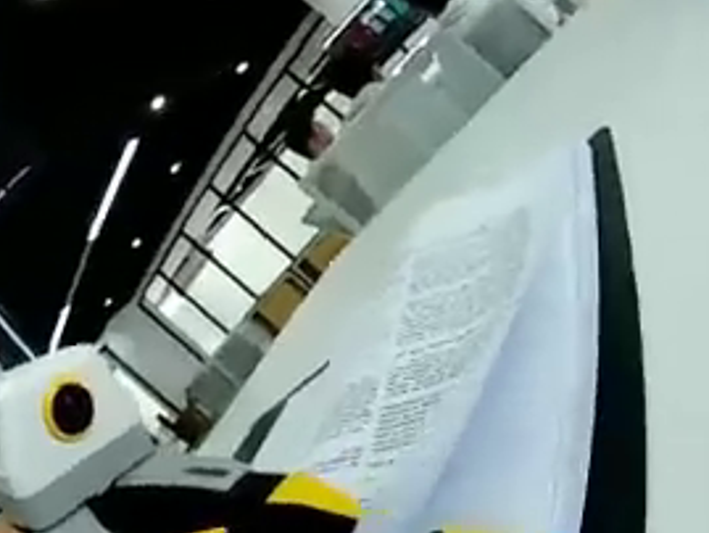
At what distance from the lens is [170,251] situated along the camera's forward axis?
542.0 centimetres

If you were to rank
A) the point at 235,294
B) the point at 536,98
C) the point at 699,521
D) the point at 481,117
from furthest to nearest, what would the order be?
1. the point at 235,294
2. the point at 481,117
3. the point at 536,98
4. the point at 699,521

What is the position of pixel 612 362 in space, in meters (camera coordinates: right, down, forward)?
(0.081, 0.029, 0.159)

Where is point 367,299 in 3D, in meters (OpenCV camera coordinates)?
(0.015, 0.036, 0.615)

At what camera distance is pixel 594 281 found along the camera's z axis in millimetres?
201

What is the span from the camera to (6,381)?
0.198 meters

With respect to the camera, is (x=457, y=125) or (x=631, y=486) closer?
(x=631, y=486)

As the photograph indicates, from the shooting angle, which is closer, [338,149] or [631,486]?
[631,486]

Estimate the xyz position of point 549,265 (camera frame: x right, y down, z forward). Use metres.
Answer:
(0.090, -0.001, 0.245)

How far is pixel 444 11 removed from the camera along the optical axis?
2.089 metres

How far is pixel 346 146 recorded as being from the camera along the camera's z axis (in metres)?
1.421

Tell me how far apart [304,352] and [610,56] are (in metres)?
0.503

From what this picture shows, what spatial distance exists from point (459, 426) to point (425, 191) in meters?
0.740

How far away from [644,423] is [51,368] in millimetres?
222

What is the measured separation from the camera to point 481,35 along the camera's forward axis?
2016 millimetres

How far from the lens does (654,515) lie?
101 mm

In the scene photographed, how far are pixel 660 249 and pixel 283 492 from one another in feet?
0.551

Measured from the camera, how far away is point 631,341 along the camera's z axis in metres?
0.159

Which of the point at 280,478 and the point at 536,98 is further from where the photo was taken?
the point at 536,98

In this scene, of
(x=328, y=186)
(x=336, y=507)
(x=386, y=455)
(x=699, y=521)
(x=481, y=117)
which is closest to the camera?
(x=699, y=521)

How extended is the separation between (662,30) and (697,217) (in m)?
0.285

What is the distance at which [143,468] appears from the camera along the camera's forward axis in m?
0.231

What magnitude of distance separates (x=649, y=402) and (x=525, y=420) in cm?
4.6
